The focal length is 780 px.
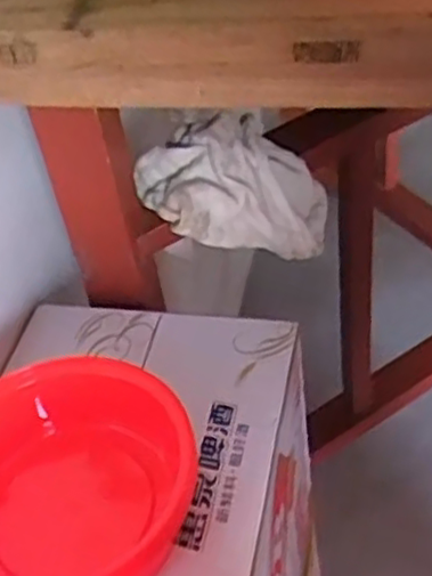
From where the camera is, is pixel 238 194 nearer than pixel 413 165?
Yes

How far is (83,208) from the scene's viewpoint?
0.601m

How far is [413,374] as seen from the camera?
108.7 centimetres

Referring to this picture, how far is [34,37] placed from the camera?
0.460 metres

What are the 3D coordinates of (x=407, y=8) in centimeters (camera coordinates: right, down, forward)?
(10.3, -15.0, 41.6)

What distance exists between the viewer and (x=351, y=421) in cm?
104.8

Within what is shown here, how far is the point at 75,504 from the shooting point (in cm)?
49.6

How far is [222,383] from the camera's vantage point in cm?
56.9

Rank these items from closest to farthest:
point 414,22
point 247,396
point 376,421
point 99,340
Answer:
1. point 414,22
2. point 247,396
3. point 99,340
4. point 376,421

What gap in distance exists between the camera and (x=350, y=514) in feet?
3.589

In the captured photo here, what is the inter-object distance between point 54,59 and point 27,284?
0.285 meters

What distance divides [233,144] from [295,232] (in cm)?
8.9

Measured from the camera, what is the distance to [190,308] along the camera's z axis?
1084 millimetres

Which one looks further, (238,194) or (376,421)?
(376,421)

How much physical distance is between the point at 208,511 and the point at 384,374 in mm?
633

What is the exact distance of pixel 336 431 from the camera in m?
1.036

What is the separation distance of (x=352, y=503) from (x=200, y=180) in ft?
2.136

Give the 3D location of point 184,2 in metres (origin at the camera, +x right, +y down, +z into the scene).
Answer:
(-0.019, -0.167, 0.454)

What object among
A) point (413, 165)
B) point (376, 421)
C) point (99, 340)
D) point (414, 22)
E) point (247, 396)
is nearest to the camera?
point (414, 22)

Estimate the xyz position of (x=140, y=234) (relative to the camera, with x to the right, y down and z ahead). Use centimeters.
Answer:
(-6.1, -4.4, 63.4)

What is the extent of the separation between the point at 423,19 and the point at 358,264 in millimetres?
548

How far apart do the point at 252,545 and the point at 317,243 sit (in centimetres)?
28.3

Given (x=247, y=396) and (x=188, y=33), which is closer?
(x=188, y=33)
